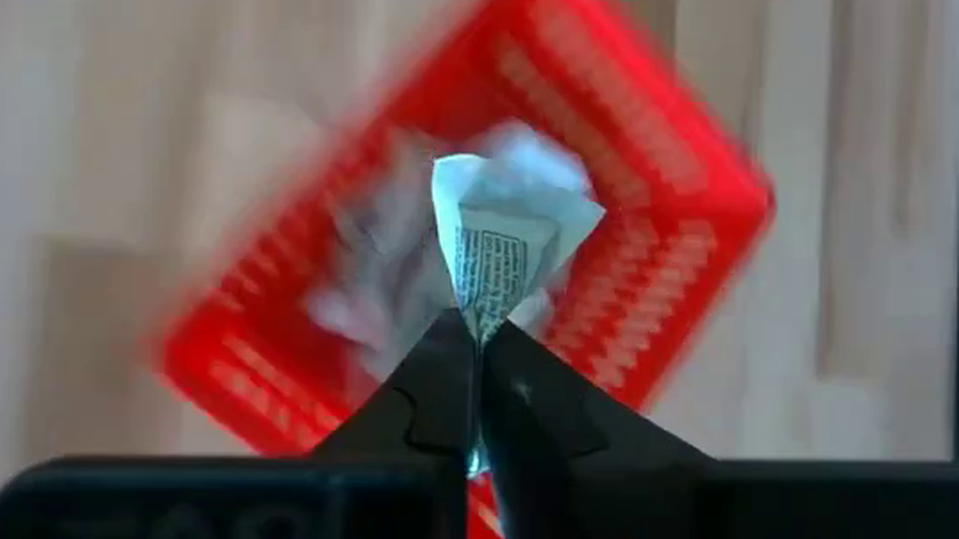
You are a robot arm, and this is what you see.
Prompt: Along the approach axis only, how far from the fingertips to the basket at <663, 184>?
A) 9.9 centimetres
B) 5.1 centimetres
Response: A

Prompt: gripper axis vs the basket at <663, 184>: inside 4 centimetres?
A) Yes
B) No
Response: B

